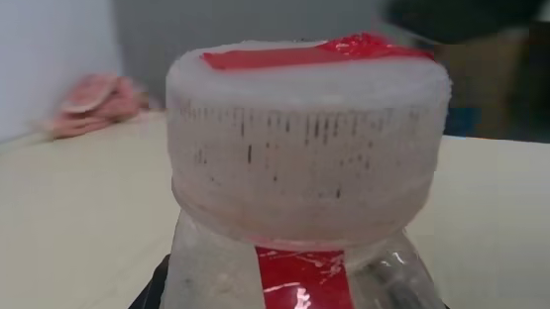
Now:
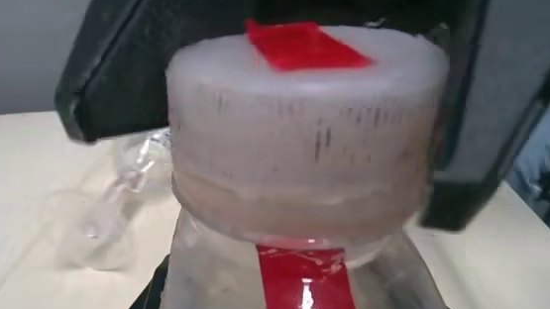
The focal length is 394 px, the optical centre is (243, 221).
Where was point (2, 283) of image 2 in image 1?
[143, 257]
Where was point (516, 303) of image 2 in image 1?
out of view
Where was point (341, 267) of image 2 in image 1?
moved
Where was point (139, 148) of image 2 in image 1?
hidden
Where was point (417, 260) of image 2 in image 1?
on the gripper
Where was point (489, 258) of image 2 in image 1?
out of view
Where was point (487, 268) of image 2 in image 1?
out of view
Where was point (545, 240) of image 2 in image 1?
out of view
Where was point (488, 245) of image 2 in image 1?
out of view
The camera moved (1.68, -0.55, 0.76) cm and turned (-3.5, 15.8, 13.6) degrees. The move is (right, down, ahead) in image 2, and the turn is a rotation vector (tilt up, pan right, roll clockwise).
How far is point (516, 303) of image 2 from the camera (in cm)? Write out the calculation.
Match in image 1: out of view, so can't triangulate
Depth by eye ≈ 23.2 cm
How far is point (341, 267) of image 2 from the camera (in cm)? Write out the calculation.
Match in image 1: it moved, so can't triangulate
Depth by eye ≈ 5.7 cm
